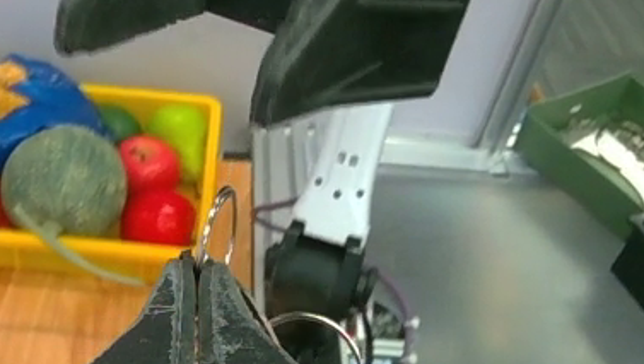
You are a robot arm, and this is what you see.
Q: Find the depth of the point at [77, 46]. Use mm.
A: 155mm or so.
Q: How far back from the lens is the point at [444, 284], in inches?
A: I'd estimate 31.4in.
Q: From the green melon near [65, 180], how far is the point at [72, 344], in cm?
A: I'd say 15.4cm.
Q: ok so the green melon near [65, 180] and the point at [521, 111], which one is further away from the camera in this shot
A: The more distant is the point at [521, 111].
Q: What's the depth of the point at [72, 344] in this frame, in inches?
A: Estimated at 26.1in.
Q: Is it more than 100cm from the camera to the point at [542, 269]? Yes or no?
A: no
